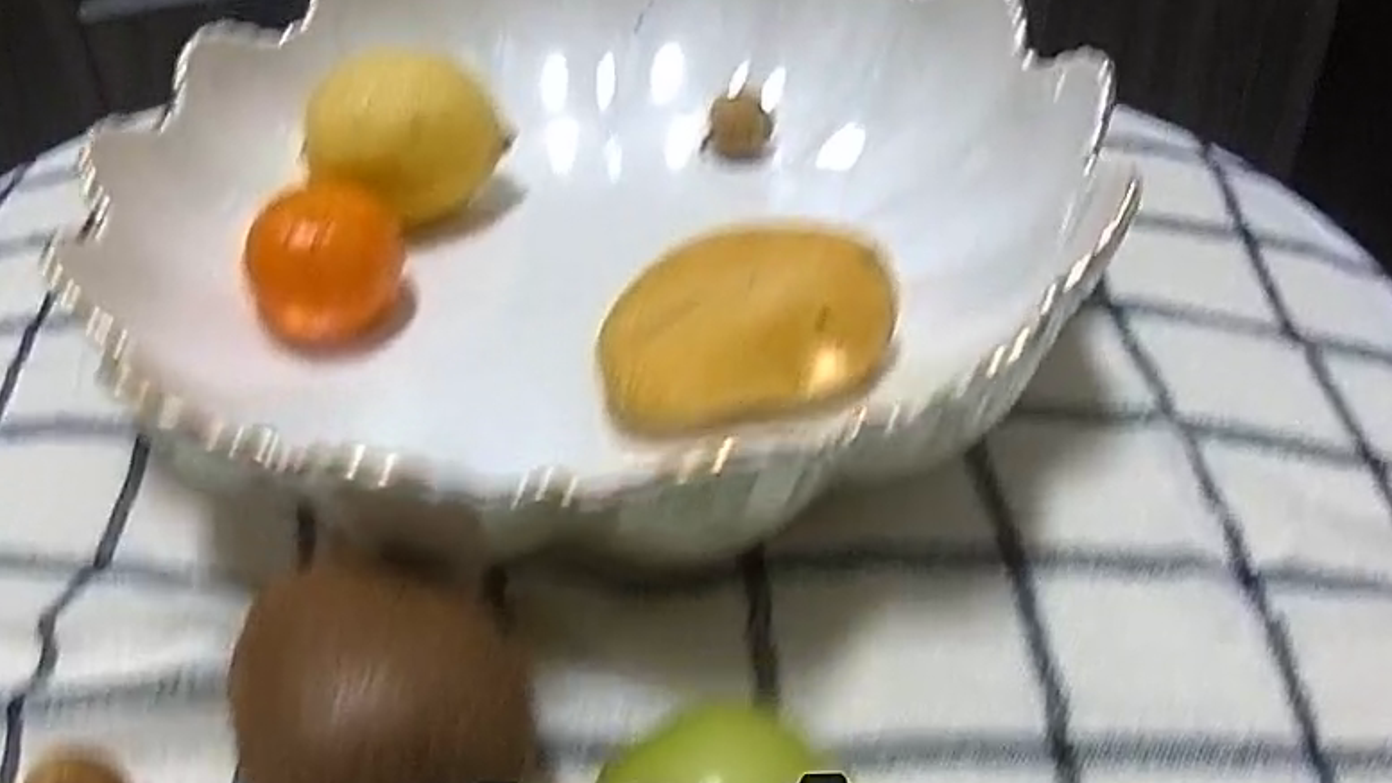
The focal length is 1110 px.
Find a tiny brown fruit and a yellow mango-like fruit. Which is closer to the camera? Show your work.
Tiny brown fruit: pixel (738, 122), depth ≈ 34.6 cm
Yellow mango-like fruit: pixel (747, 332), depth ≈ 25.4 cm
Compare the depths: 25.4 < 34.6
Closer to the camera: yellow mango-like fruit
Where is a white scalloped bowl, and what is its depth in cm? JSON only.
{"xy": [998, 77], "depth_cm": 30.2}
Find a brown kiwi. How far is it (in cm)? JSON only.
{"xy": [380, 714], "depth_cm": 18.0}
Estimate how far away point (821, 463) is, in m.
0.20
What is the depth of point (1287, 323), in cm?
30.5
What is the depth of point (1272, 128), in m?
0.76
